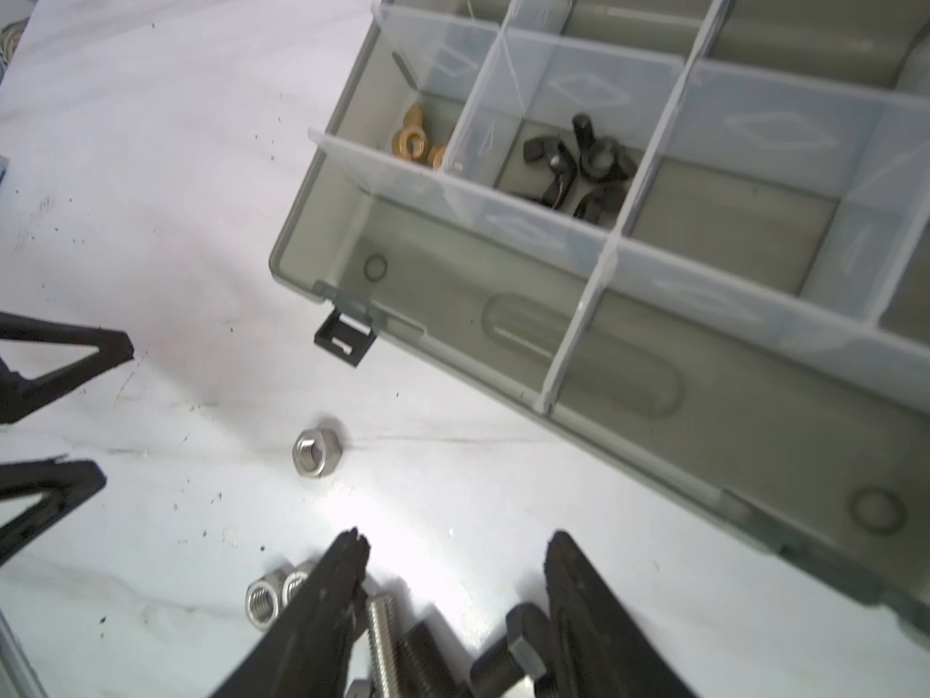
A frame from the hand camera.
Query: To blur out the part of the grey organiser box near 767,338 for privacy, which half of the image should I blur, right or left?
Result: Right.
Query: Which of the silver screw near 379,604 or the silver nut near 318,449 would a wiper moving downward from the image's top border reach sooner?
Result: The silver nut.
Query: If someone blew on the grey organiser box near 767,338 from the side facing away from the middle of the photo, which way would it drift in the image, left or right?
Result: Left.
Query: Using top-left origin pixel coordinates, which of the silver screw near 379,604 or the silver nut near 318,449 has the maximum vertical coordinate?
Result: The silver screw.
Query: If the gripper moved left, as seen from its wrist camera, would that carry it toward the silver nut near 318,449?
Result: Yes.
